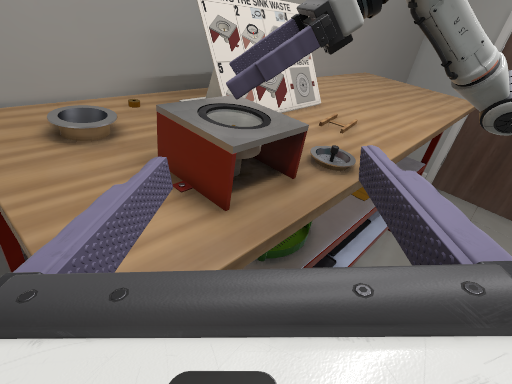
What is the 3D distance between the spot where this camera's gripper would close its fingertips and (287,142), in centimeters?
32.4

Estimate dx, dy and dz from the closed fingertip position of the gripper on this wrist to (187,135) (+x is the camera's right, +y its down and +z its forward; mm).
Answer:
(-102, -64, 225)

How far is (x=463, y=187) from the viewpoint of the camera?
241.7 cm

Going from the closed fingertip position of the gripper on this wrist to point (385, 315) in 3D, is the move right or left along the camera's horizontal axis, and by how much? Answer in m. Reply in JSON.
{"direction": "right", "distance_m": 0.022}

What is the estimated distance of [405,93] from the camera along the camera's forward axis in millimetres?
1391

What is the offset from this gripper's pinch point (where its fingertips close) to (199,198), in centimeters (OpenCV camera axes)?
(-8.7, 2.6, 23.8)

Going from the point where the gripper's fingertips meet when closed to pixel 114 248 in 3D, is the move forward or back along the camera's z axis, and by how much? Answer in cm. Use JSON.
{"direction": "back", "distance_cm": 7.0}

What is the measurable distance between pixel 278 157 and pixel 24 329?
49.5 cm

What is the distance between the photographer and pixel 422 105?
1225 mm

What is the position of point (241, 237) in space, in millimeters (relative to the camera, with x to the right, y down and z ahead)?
(-18, 58, 387)

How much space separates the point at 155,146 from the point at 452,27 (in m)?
0.498

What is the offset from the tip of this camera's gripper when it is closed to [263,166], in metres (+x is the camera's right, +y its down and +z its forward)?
(0.009, -0.031, 0.355)

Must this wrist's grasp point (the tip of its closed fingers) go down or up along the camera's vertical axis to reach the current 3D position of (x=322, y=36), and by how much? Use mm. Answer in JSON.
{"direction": "up", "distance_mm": 161}

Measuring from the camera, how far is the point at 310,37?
34.9 cm

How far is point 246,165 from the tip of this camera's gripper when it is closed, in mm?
351

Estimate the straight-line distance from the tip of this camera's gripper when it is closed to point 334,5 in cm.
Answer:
25.5

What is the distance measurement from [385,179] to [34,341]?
149 millimetres

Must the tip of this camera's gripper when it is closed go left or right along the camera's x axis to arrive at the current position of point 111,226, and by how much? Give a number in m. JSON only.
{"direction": "left", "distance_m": 0.069}

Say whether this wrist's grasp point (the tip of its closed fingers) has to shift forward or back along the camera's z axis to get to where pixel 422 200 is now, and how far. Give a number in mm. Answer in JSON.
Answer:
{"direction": "back", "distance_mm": 82}

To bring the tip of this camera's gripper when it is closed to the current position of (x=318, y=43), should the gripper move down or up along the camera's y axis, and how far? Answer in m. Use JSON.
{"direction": "up", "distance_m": 0.156}
